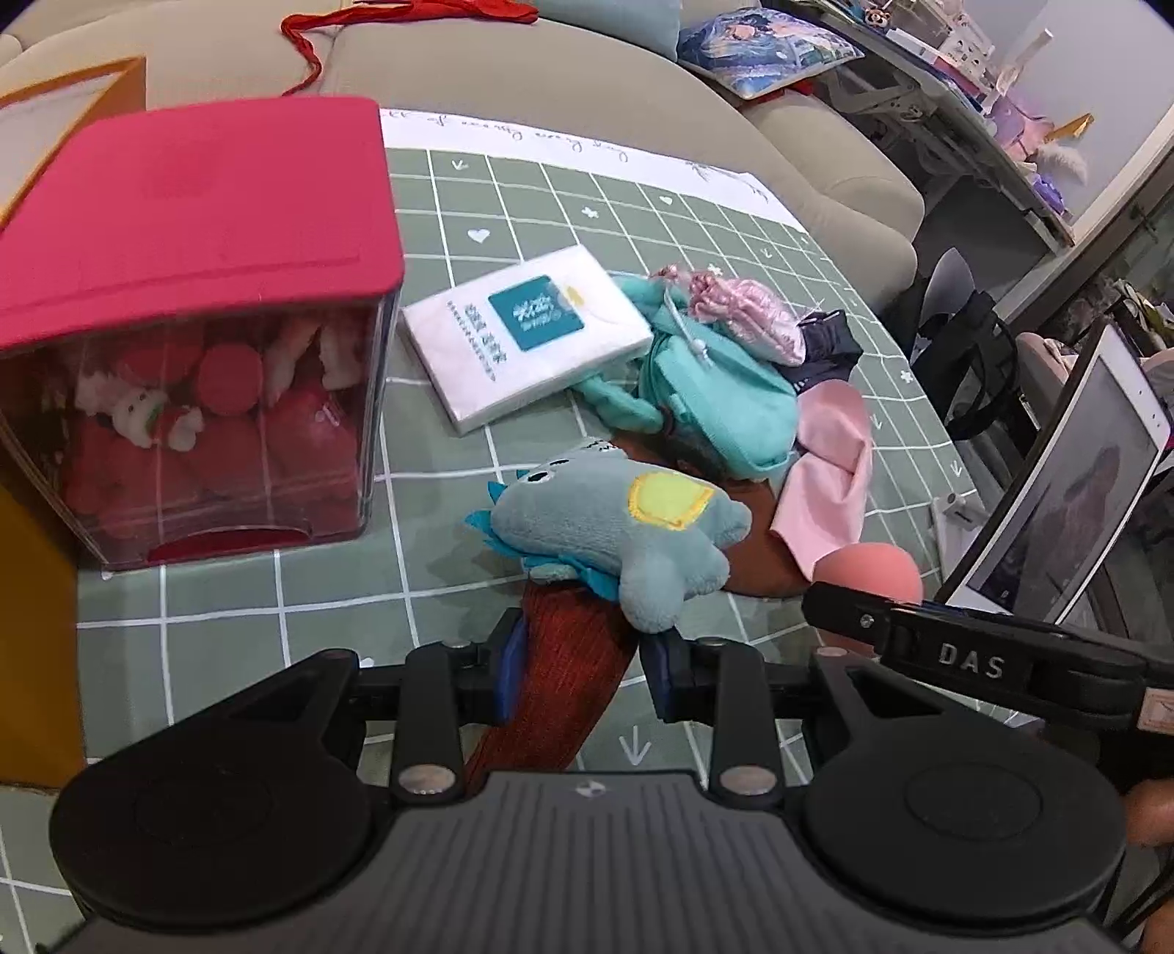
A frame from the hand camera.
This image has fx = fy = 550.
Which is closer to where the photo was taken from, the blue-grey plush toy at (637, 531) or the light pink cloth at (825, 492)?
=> the blue-grey plush toy
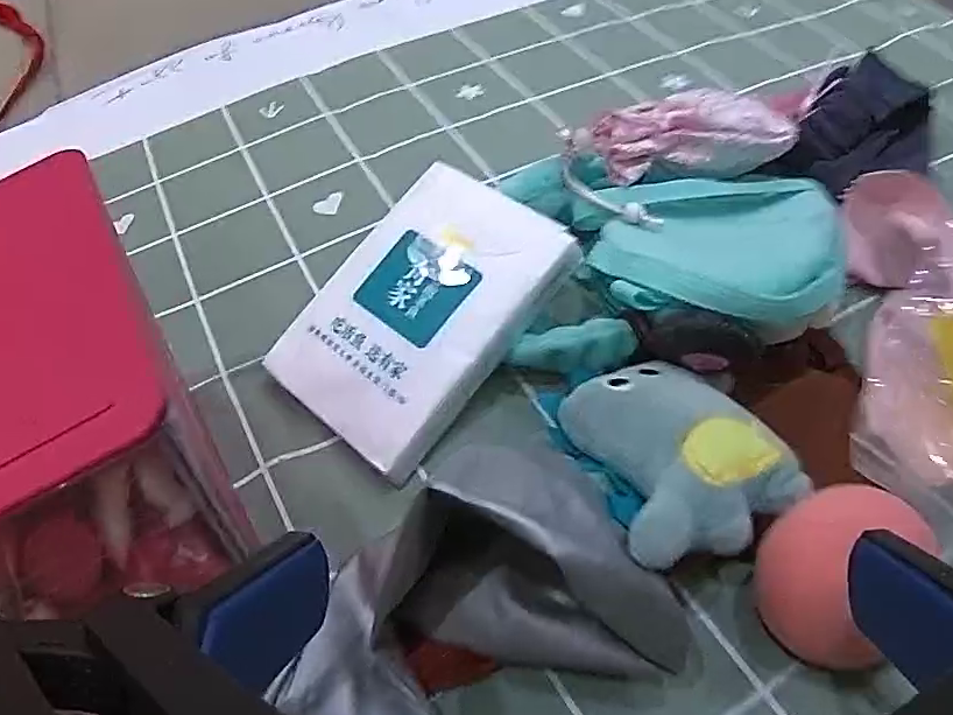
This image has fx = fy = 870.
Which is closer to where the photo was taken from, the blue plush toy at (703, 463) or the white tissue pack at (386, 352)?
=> the blue plush toy
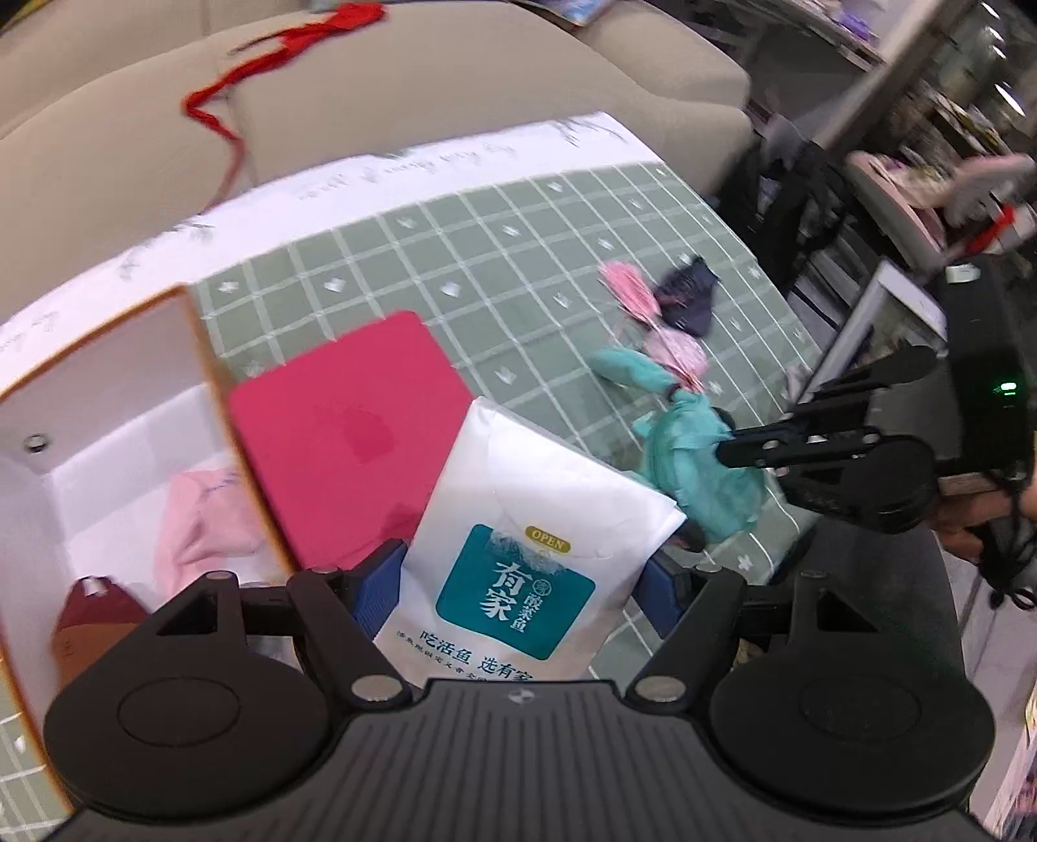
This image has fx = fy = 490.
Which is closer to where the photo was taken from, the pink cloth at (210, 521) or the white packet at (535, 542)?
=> the white packet
